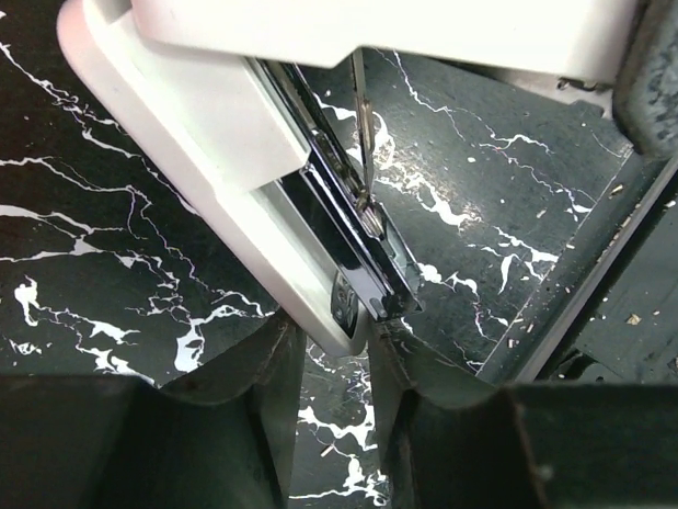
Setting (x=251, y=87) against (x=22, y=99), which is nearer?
(x=251, y=87)

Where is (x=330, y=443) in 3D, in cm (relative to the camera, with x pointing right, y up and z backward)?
(-0.5, -10.9, -24.5)

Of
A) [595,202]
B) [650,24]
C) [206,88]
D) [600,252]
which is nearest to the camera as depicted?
[650,24]

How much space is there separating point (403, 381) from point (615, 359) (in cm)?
25.6

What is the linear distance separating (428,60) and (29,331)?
23.6cm

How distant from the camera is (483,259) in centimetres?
24.1

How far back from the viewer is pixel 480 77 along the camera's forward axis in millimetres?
221

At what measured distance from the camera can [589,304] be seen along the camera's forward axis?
26.6cm

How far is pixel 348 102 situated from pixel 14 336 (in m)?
0.196

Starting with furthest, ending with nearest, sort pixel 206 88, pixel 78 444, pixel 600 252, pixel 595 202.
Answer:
pixel 600 252 > pixel 595 202 > pixel 206 88 > pixel 78 444

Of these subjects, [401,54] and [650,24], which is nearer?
[650,24]

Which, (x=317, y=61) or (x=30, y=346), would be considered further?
(x=30, y=346)

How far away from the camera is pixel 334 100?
20.9 cm

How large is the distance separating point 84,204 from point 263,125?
159 mm

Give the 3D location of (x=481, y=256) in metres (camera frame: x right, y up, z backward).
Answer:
(0.080, -0.001, -0.241)

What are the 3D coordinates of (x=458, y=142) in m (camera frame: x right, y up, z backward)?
(0.063, 0.059, -0.225)

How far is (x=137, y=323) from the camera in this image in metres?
0.211

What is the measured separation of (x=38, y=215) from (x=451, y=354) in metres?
0.224

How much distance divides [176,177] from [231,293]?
14.1 centimetres

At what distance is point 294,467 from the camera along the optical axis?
0.799 ft

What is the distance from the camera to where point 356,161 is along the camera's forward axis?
216mm

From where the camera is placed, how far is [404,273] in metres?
0.117

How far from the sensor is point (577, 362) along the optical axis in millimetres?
266
